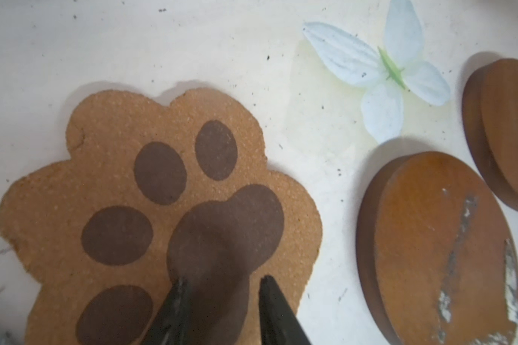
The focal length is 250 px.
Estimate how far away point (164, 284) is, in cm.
9.8
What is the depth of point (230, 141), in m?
0.12
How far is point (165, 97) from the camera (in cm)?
11.9
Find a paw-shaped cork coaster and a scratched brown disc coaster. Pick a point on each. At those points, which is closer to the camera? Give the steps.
Paw-shaped cork coaster: at (165, 201), depth ≈ 10.4 cm
Scratched brown disc coaster: at (435, 250), depth ≈ 13.4 cm
Depths: 10.4 < 13.4
Closer: paw-shaped cork coaster
